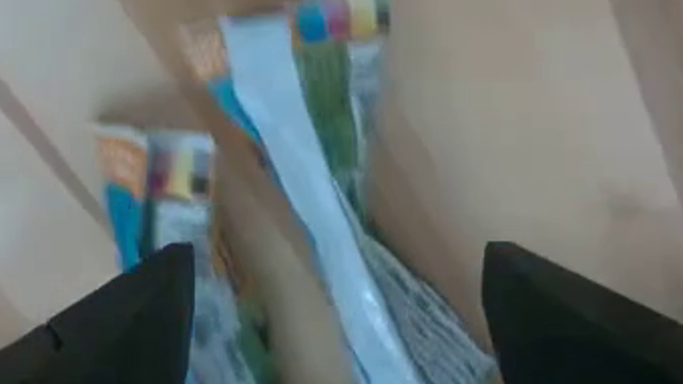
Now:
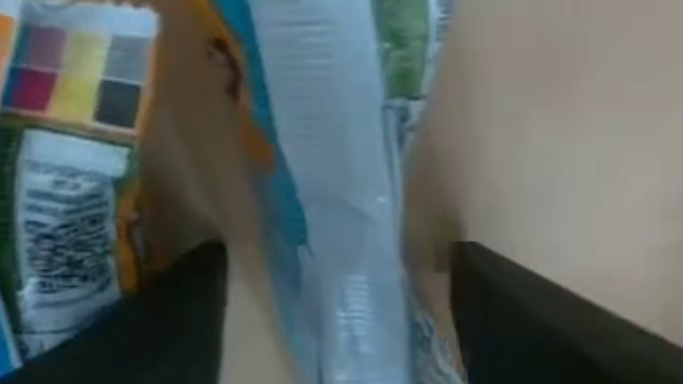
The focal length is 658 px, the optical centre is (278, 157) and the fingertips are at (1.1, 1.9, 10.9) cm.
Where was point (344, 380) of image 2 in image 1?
[358, 330]
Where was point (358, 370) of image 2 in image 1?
[366, 324]
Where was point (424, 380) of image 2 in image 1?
[423, 329]
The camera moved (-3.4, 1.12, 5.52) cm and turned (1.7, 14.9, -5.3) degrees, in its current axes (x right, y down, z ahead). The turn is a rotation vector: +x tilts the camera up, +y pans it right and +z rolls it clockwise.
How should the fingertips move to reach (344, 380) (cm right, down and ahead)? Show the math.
In image 1: (358, 330)
Lens distortion: small
Without the rotation = (358, 330) rotated by (-1.7, -14.9, 5.3) degrees = (168, 351)
Shift in x = 168 − 344 = -176 px
Pixels from centre = 168 − 278 = -110 px
Depth = (focal length × move right − pixels from centre × move ahead) ÷ shift = (658 × (-3.4) − (-110) × 5.52) ÷ (-176) = (-2237.2 − (-607.2)) ÷ (-176) = -1630 ÷ (-176) = 9.3 cm
Right of the camera = (x − centre x) × depth ÷ focal length = (344 − 278) × 9.3 ÷ 658 = 0.9 cm
Down from the camera = (y − centre y) × depth ÷ focal length = (380 − 157) × 9.3 ÷ 658 = 3.2 cm
Offset = (right, down, depth) − fingertips = (0.9, 3.2, 9.3) − (1.1, 1.9, 10.9) = (-0.2, 1.3, -1.6) cm
Would closing now pinch that exact spot? yes
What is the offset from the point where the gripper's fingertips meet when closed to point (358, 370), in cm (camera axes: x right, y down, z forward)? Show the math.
In image 1: (366, 324)
Lens distortion: small
Without the rotation = (366, 324) rotated by (-1.7, -14.9, 5.3) degrees = (177, 345)
Shift in x = 177 − 358 = -181 px
Pixels from centre = 177 − 278 = -101 px
Depth = (focal length × move right − pixels from centre × move ahead) ÷ shift = (658 × (-3.4) − (-101) × 5.52) ÷ (-181) = (-2237.2 − (-557.52)) ÷ (-181) = -1679.68 ÷ (-181) = 9.3 cm
Right of the camera = (x − centre x) × depth ÷ focal length = (358 − 278) × 9.3 ÷ 658 = 1.1 cm
Down from the camera = (y − centre y) × depth ÷ focal length = (370 − 157) × 9.3 ÷ 658 = 3.0 cm
Offset = (right, down, depth) − fingertips = (1.1, 3.0, 9.3) − (1.1, 1.9, 10.9) = (0.0, 1.1, -1.6) cm
Would closing now pinch that exact spot? yes
